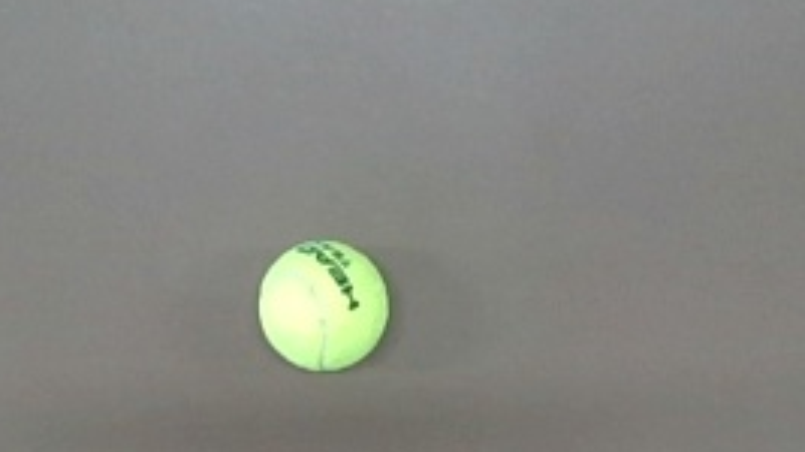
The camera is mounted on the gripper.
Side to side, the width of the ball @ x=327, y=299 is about 6.4 cm.
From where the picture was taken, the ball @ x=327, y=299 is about 57.9 cm away.
